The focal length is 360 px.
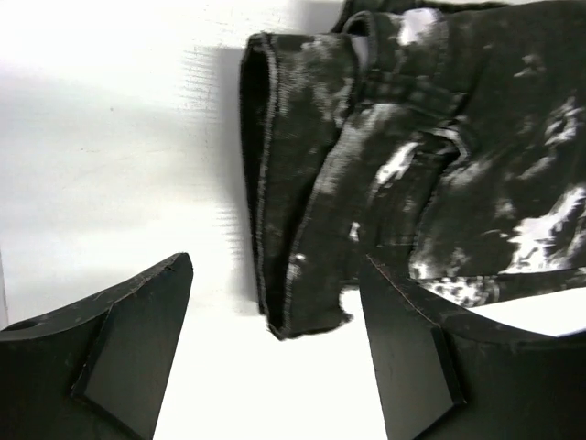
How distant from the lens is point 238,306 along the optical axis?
23.4cm

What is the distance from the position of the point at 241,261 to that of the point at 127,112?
0.105 metres

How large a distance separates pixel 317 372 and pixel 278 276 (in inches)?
4.63

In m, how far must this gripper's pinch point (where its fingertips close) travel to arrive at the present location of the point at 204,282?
0.086

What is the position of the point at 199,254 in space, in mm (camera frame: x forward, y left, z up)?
(213, 52, -18)

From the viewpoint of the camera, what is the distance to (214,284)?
22.3cm

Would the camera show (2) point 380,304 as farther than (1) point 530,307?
No

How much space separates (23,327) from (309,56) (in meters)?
0.146

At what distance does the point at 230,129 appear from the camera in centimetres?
19.7

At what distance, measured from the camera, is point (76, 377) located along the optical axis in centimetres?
7.2

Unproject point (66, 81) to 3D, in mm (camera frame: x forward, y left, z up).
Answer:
(165, 102, 66)

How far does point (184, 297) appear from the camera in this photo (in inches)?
5.72

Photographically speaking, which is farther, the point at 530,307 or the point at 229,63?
the point at 530,307

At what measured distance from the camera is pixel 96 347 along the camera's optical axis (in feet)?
0.261

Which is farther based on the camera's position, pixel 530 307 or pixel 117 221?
pixel 530 307

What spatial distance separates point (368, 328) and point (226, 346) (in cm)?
13.6

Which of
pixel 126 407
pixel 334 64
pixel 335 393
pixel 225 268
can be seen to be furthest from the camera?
pixel 335 393

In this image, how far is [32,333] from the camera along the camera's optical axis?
0.070 meters

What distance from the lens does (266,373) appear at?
0.259m

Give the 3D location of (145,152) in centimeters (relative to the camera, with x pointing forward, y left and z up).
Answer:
(18.6, 7.3, 3.7)

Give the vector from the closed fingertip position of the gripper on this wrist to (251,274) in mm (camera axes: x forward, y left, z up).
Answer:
(80, 17, -16)

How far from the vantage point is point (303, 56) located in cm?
16.1

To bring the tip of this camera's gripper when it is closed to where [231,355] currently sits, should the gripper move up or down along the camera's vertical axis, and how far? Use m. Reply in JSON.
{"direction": "down", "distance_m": 0.073}

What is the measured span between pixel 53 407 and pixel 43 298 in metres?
0.150

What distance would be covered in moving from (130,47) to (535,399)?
0.195m

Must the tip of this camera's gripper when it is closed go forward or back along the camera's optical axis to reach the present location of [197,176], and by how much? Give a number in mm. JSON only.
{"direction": "forward", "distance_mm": 50}

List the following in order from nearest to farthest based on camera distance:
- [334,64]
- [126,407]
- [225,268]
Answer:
[126,407]
[334,64]
[225,268]
